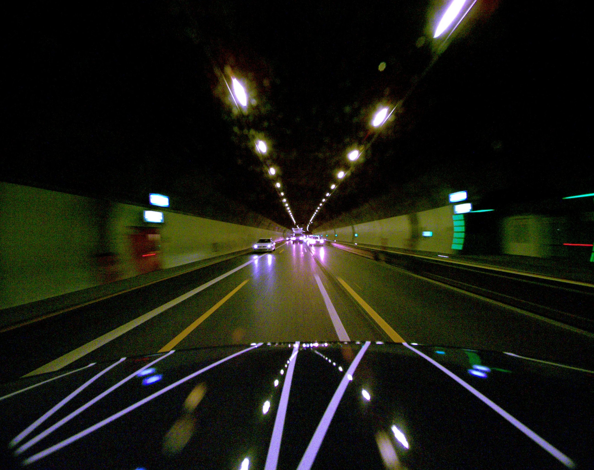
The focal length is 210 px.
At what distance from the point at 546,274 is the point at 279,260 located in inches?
484

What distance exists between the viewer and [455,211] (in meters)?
12.7

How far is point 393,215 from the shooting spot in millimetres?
20698

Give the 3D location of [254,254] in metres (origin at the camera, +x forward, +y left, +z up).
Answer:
(19.93, 4.13, -1.63)

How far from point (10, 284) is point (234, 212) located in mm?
15674

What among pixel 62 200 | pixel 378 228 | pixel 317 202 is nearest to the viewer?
pixel 62 200

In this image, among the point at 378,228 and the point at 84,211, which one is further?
the point at 378,228

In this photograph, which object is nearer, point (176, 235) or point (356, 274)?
point (356, 274)

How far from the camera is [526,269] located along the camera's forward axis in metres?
8.21

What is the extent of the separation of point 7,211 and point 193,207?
8.21 meters

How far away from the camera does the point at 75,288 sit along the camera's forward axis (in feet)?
21.1

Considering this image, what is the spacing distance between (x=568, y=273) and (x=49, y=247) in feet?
54.1

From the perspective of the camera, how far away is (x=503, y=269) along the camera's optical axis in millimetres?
8552

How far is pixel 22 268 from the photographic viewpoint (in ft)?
17.6

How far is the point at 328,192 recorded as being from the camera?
1156 inches

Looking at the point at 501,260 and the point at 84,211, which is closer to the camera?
the point at 84,211

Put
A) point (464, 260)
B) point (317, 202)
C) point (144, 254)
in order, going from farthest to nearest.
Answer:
1. point (317, 202)
2. point (464, 260)
3. point (144, 254)

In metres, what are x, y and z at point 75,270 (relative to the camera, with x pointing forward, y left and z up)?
(6.59, 7.02, -1.06)

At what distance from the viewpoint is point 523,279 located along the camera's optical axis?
23.0 feet

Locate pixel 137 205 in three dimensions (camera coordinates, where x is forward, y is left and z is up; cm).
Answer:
(884, 682, 133)

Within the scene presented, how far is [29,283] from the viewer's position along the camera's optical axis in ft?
17.8

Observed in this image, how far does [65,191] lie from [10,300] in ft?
9.99

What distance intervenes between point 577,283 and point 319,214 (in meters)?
52.6
